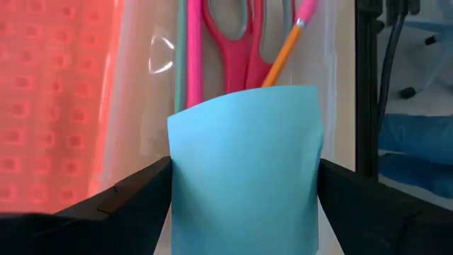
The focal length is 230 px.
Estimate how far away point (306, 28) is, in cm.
18.7
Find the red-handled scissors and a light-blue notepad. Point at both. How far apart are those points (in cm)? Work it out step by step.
Red-handled scissors: at (243, 35), depth ≈ 16.6 cm
Light-blue notepad: at (243, 170), depth ≈ 8.3 cm
Difference across the image ≈ 8.3 cm
Depth difference = 16.6 − 8.3 = 8.3 cm
Straight-line distance = √(difference across the image² + depth difference²) = √(8.3² + 8.3²) = 11.7 cm
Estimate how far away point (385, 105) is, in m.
0.19
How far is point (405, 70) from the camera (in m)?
1.15
